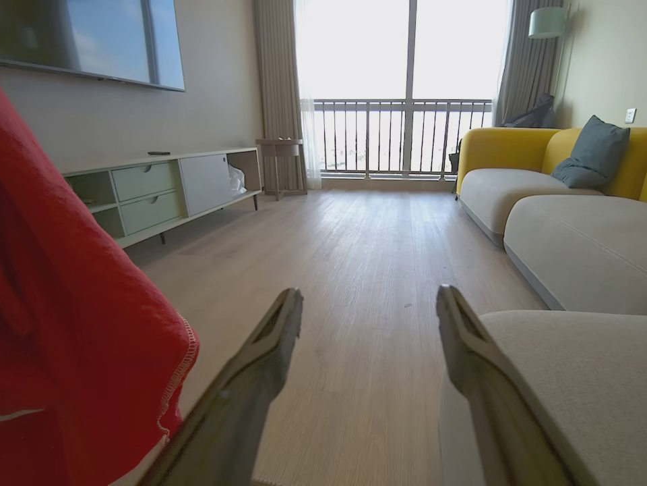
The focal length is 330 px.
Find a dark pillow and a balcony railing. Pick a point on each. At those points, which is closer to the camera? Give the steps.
Dark pillow: pixel (586, 171), depth ≈ 165.4 cm
Balcony railing: pixel (385, 137), depth ≈ 373.2 cm
Compare the depths: 165.4 < 373.2
Closer: dark pillow
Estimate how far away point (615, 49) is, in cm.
219.2
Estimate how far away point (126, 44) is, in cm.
169.6
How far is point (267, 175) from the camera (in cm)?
331.7
